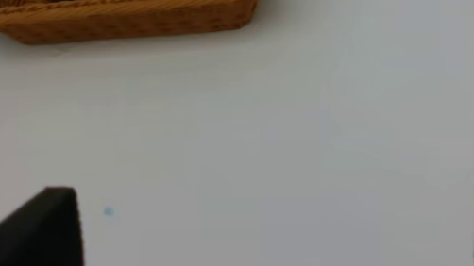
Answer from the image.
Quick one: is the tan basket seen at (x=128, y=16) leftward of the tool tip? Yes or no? Yes.
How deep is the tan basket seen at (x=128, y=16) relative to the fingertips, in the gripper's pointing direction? Approx. 15 in.
